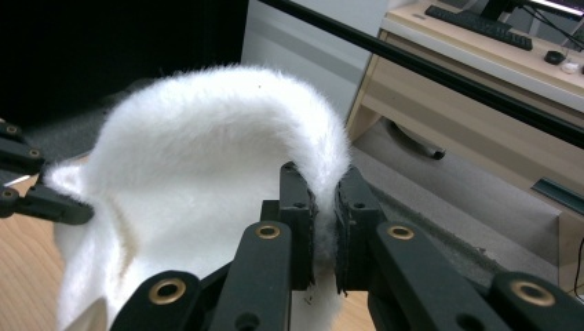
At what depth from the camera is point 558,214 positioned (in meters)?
1.61

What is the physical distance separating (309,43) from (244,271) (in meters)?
1.49

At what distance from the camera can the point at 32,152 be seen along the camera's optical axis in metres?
0.20

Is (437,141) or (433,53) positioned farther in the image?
(437,141)

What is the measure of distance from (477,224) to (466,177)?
354mm

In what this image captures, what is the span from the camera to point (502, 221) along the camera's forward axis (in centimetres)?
147.9

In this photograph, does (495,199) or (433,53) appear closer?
(433,53)

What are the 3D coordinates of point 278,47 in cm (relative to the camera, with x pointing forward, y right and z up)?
(152.8, -6.4, 60.0)

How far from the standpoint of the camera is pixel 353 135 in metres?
1.66

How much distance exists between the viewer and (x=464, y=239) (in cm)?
134.6

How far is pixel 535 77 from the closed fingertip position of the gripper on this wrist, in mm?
1184

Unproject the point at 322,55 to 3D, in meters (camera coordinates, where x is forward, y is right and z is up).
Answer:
(1.399, 0.147, 0.511)

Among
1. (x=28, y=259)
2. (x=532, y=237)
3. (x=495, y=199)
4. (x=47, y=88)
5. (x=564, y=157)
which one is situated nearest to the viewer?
(x=28, y=259)

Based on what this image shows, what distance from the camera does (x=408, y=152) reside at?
1.77 m

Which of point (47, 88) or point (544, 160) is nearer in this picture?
point (544, 160)

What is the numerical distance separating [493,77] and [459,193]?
0.73 meters

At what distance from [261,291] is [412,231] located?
3.9 cm

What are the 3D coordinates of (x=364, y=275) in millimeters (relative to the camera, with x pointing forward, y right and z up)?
(80, 20, -30)

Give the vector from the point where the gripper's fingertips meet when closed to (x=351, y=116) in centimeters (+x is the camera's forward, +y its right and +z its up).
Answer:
(136.8, 29.0, 24.6)

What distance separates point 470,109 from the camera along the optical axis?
1.16m

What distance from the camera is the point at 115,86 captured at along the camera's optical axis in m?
1.49

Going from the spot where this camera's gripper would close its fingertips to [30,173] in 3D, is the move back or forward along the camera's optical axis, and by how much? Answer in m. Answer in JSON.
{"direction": "forward", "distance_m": 0.094}

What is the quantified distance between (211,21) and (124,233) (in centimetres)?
142.3

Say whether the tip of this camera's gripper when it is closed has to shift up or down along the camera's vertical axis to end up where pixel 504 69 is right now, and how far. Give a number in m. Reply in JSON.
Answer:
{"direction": "up", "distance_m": 0.324}

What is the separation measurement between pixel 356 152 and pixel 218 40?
92.8 centimetres

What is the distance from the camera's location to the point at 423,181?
1.59m

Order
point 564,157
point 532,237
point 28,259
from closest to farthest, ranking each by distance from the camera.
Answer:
point 28,259
point 564,157
point 532,237
